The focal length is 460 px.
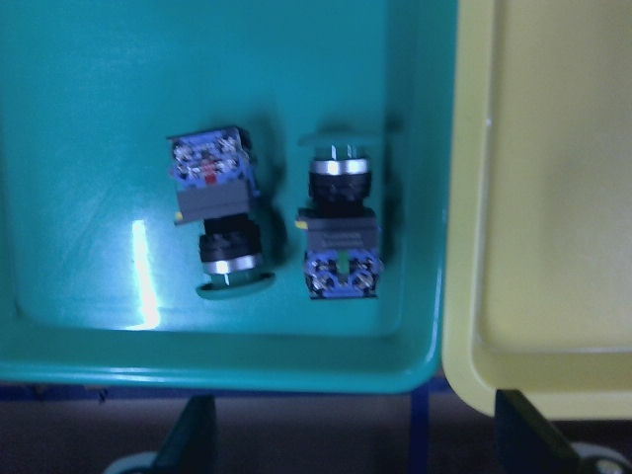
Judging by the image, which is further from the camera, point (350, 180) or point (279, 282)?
point (279, 282)

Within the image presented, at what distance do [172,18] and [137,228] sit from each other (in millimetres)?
111

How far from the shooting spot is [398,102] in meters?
0.233

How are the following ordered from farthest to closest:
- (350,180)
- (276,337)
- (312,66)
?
(276,337), (312,66), (350,180)

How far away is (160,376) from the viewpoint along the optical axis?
223 millimetres

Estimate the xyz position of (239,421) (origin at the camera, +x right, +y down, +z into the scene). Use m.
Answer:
(-0.045, 0.105, 0.263)

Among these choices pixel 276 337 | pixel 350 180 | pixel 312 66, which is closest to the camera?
pixel 350 180

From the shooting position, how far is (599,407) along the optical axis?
0.732ft

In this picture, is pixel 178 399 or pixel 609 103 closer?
pixel 609 103

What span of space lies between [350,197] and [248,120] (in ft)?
0.241

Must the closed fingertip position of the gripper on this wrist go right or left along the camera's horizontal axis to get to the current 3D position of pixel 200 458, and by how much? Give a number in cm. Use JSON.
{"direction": "left", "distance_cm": 4.5}

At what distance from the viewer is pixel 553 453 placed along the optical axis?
10.9 centimetres

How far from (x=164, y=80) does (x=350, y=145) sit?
0.332ft

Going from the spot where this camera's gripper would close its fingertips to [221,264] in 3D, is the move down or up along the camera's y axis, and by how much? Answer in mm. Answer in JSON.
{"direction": "up", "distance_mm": 45}

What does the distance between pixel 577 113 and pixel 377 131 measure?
0.335ft

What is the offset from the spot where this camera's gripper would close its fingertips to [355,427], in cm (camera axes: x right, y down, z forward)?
(1.0, 5.1, 10.3)

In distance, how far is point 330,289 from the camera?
8.44 inches

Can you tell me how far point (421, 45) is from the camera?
0.726ft

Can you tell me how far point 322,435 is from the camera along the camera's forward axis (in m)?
0.265

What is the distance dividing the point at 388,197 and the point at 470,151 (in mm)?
50

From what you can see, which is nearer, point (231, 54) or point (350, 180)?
point (350, 180)

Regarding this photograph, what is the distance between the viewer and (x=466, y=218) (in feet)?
0.688

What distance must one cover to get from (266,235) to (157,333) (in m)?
0.082

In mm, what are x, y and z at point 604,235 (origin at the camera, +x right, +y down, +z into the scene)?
(155, -1, 248)

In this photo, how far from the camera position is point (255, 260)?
21.8cm

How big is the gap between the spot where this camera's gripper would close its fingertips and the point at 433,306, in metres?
0.079

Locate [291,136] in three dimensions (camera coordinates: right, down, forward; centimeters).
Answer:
(-1.4, -5.2, 24.0)
